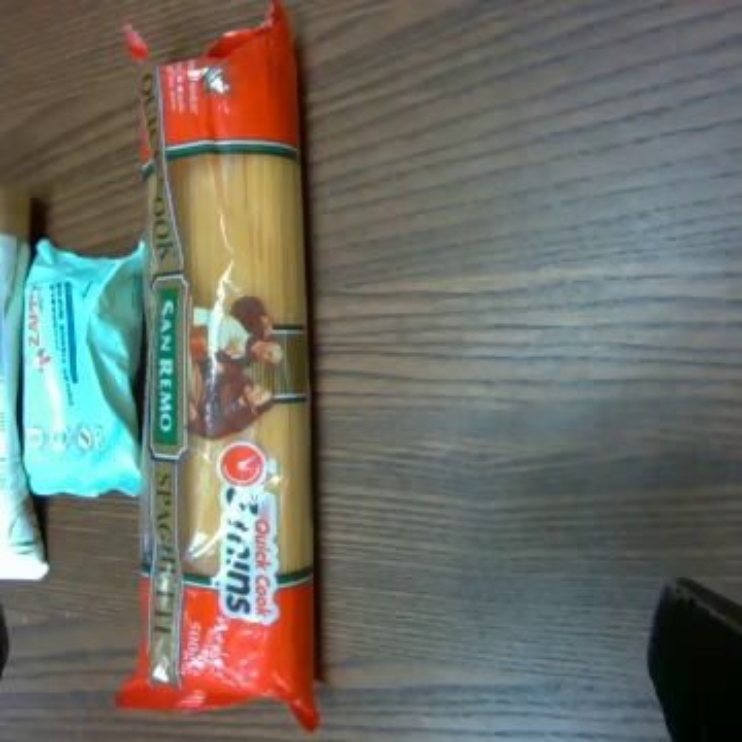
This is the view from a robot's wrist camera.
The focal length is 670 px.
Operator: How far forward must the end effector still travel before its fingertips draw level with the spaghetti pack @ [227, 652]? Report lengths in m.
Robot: about 0.132m
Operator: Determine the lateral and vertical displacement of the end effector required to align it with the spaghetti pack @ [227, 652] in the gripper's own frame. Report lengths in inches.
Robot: 1.6in left, 6.0in down
